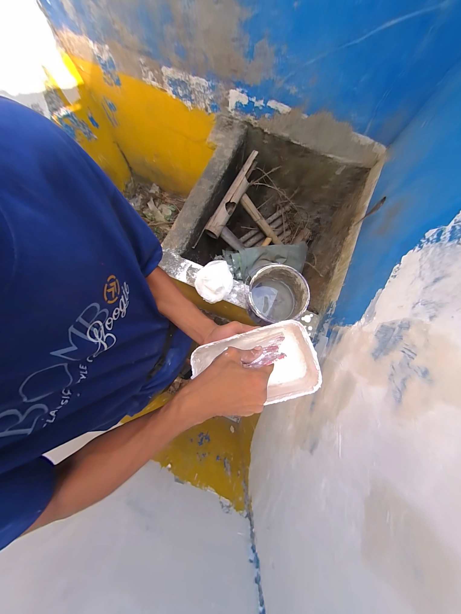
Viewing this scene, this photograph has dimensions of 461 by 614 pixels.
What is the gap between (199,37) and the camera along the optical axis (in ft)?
2.410

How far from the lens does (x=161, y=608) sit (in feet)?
1.194

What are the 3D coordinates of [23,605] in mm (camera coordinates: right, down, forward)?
(-336, 484, 320)

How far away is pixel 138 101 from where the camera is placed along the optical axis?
107.5cm

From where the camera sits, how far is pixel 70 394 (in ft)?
0.825

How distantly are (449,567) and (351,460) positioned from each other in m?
0.165

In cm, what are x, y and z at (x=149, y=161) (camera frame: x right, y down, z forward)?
(-56.7, -102.1, 137.9)

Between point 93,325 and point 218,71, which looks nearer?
point 93,325

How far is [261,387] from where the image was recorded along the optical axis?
9.49 inches

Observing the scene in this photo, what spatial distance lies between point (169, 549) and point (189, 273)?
0.788 metres

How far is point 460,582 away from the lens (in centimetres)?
19.0

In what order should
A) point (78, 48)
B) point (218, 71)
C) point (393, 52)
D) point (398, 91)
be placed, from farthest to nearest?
point (78, 48)
point (218, 71)
point (398, 91)
point (393, 52)

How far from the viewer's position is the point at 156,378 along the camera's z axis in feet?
1.709

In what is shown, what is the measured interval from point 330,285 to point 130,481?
3.119 ft

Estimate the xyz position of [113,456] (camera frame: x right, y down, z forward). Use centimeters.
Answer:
(-15.3, 19.6, 25.8)

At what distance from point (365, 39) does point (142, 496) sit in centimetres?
152.0

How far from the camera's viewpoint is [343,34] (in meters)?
0.624

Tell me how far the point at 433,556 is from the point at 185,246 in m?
0.932

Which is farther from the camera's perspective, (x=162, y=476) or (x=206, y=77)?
(x=206, y=77)

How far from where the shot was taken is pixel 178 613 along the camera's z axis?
0.366 meters

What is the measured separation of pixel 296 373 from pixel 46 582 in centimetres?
57.4

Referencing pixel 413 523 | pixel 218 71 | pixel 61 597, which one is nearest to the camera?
pixel 413 523
